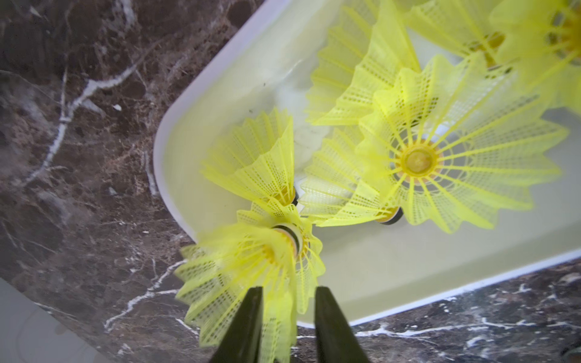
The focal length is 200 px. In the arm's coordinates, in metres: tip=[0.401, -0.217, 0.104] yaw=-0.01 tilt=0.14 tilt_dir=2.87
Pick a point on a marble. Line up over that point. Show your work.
Marble: at (100, 62)
Going straight down, the gripper lands at: (302, 196)
Error right in the image ≈ -0.154 m
Error up in the image ≈ 0.099 m
Image right, in the arm's axes = (cos(yaw), sin(yaw)) = (cos(-0.01), sin(-0.01)) = (1.000, -0.010)
Image up, in the arm's axes = (-sin(yaw), cos(yaw)) = (0.010, 1.000)
Move = error right × image right + error up × image up = -0.154 × (1.000, -0.010) + 0.099 × (0.010, 1.000) = (-0.153, 0.101) m
Target = tip + move = (0.401, -0.217) + (-0.153, 0.101) = (0.248, -0.116) m
Length of the move = √((-0.153)² + 0.101²) = 0.183 m
Lined up before moving (within 0.02 m)? 0.183 ≥ 0.02, so no
